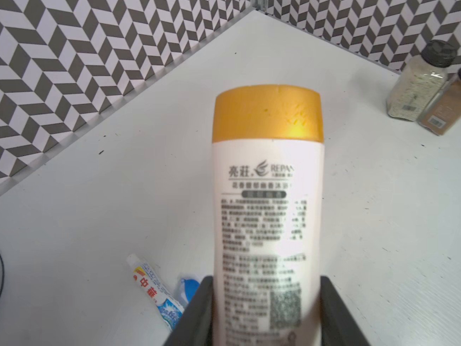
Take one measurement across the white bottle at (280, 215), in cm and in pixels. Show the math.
Actual size ≈ 3.8 cm
Edge pixels: (215, 215), (320, 215)
Size in pixels = 320 − 215 = 105 px
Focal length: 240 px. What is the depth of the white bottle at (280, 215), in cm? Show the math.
Depth = focal length × actual size / size in pixels = 240 × 3.8 / 105 = 8.7 cm
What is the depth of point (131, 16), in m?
0.385
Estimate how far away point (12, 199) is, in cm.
32.1
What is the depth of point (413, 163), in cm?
35.8
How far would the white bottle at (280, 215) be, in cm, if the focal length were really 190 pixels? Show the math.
Depth = focal length × actual size / size in pixels = 190 × 3.8 / 105 = 6.9 cm
